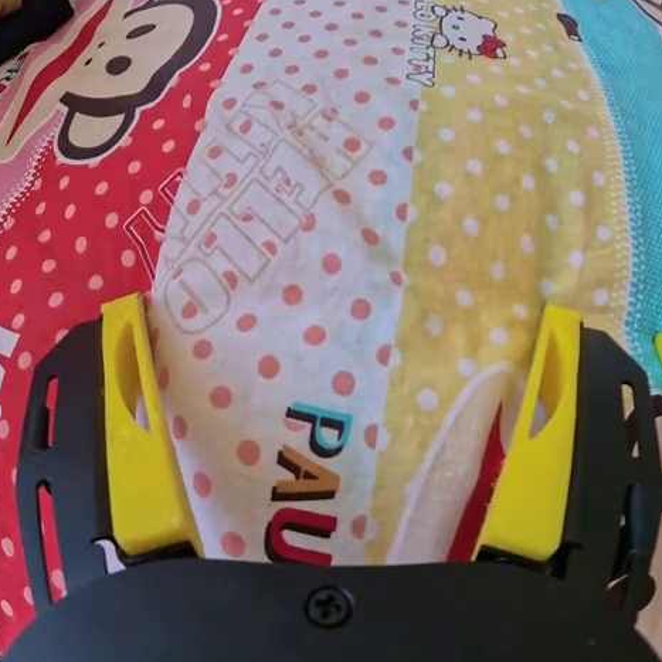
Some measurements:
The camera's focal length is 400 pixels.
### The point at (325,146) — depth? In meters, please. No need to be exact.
approximately 0.17 meters

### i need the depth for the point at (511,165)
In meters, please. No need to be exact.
approximately 0.16 meters

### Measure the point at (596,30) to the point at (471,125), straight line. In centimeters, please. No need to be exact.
approximately 16 centimeters

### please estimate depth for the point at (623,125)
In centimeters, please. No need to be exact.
approximately 16 centimeters

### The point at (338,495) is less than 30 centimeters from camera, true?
yes

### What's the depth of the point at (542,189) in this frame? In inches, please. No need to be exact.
approximately 6 inches

